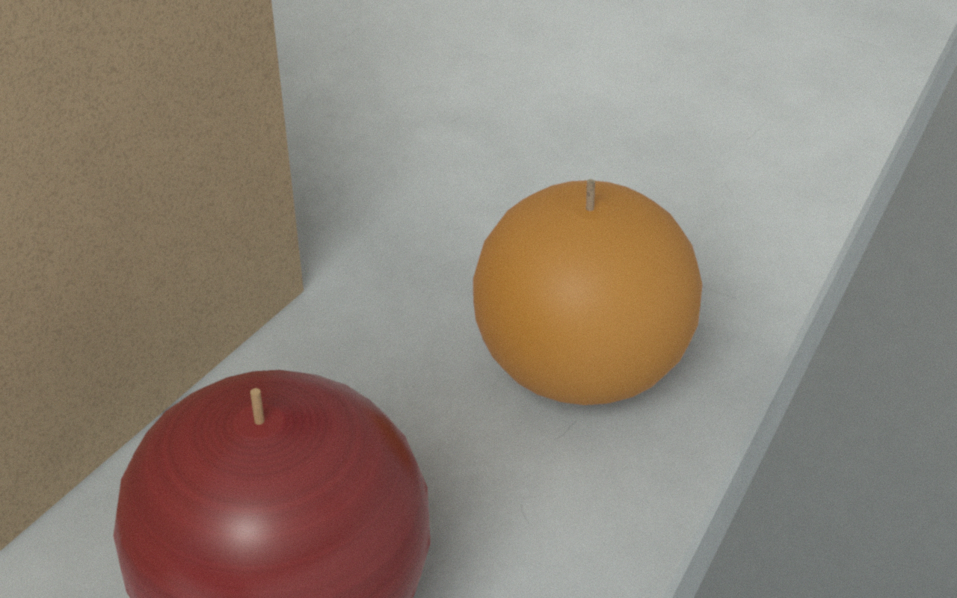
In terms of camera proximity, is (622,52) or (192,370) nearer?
(192,370)

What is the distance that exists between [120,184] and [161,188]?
0.060 ft

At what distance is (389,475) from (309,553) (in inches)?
1.23

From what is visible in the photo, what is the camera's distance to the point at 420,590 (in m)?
0.47

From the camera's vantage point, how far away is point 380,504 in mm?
406

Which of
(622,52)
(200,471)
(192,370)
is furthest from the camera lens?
(622,52)

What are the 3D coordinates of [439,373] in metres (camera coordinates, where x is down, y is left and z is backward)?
(0.025, 0.013, -0.535)

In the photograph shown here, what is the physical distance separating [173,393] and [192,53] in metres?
0.12

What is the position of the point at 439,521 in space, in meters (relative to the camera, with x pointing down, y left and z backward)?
(0.067, 0.012, -0.485)

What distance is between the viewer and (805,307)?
0.56 meters

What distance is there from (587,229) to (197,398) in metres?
0.13

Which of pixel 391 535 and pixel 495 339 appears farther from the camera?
pixel 495 339

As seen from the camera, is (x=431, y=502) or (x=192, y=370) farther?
(x=192, y=370)

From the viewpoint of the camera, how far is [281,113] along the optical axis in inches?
20.38

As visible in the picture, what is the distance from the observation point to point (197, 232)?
1.650 ft

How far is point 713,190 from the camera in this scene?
61.0cm

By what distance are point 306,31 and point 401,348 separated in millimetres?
212

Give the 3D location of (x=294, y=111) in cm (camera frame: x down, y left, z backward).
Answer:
(-7.6, 7.5, -65.5)

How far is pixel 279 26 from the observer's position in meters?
0.71

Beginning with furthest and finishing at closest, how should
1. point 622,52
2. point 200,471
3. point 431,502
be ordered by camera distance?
point 622,52, point 431,502, point 200,471

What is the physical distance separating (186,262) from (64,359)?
0.05m

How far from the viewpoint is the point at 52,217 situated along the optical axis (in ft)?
1.46

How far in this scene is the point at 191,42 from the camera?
0.47 meters
